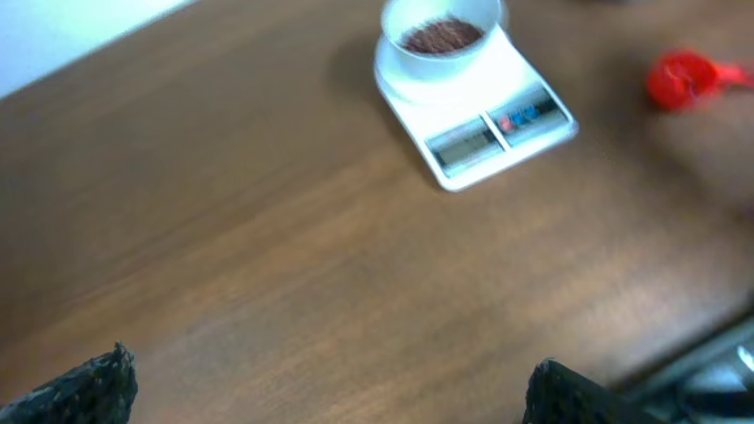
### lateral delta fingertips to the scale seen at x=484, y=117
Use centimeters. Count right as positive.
+15.5

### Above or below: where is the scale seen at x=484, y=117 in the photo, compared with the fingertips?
above

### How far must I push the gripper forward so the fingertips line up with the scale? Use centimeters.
38.6

